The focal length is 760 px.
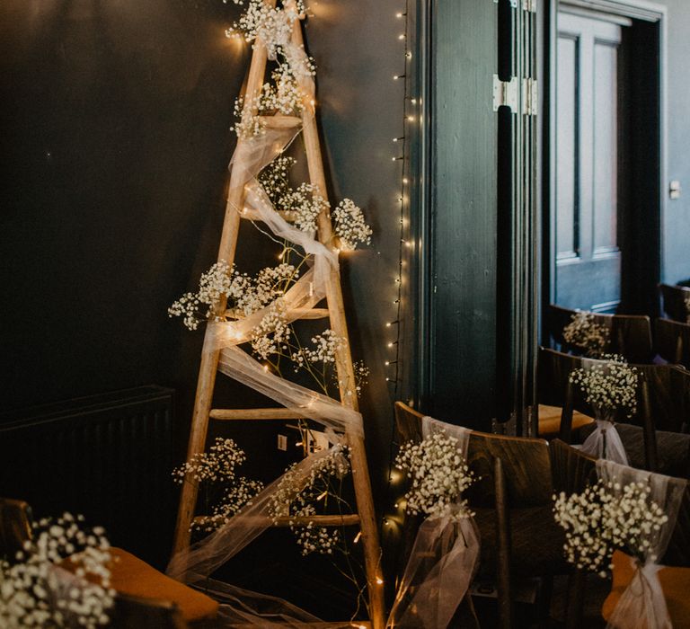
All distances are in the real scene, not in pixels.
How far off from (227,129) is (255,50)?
0.40m

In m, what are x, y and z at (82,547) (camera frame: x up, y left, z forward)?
(-0.80, 0.90, 2.61)

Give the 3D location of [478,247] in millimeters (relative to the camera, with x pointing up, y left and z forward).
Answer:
(259, -517, 2961)

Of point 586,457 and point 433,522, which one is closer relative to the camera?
point 586,457

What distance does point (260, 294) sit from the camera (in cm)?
291

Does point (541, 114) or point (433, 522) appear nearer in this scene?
point (433, 522)

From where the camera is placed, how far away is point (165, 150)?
3.01m

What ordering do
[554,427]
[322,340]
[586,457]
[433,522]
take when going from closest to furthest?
1. [586,457]
2. [433,522]
3. [322,340]
4. [554,427]

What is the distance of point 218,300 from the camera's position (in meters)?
2.88

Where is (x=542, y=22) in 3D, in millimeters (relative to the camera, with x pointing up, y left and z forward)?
(1591, -1073, 4160)

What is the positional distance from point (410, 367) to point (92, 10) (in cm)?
172

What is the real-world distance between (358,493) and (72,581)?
151 centimetres

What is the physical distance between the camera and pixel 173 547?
113 inches

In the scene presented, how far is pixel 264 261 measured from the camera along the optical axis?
3.39m

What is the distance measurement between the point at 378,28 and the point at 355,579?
2166 millimetres

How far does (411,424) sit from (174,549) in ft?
3.62

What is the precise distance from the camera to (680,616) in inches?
76.7

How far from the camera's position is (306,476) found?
9.71ft

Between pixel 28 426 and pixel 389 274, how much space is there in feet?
4.52

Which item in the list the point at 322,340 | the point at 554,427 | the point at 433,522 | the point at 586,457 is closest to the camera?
the point at 586,457

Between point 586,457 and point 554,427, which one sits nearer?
point 586,457

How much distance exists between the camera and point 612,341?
3678mm

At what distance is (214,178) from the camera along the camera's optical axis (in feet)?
10.4
